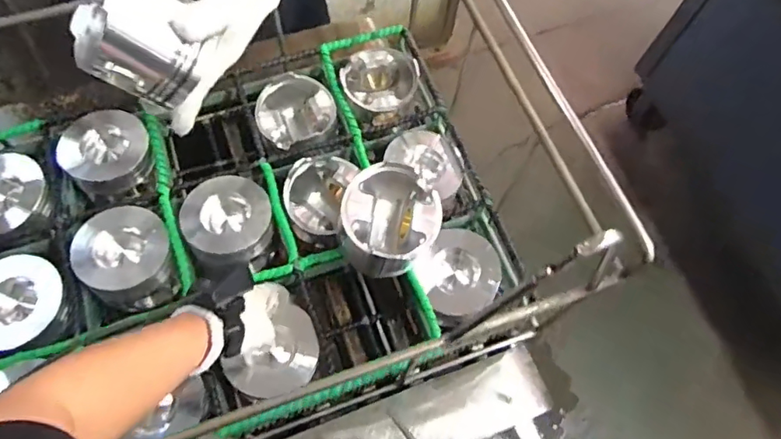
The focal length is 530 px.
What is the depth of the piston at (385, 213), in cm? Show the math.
Opposite edges: (391, 162), (391, 277)
True size ≈ 13.5 cm
Size in pixels = 277 - 162 = 115 px
Depth = focal length × true size / size in pixels = 530 × 13.5 / 115 = 62.2 cm
